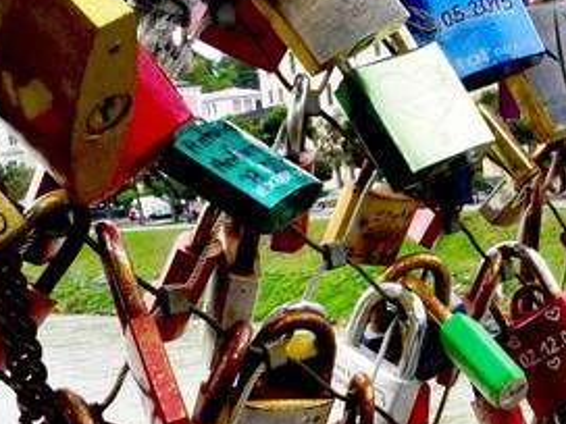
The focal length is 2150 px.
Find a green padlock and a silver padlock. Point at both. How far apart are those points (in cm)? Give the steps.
Green padlock: at (246, 169), depth ≈ 56.0 cm
Silver padlock: at (386, 360), depth ≈ 68.7 cm
Difference in the image plane ≈ 5.4 cm
Depth difference = 68.7 - 56.0 = 12.7 cm
Total distance = √(difference in the image plane² + depth difference²) = √(5.4² + 12.7²) = 13.8 cm
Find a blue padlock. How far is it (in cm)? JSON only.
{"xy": [473, 5], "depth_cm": 66.3}
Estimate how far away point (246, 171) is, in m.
0.559
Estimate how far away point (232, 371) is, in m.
0.585
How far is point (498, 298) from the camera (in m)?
0.766
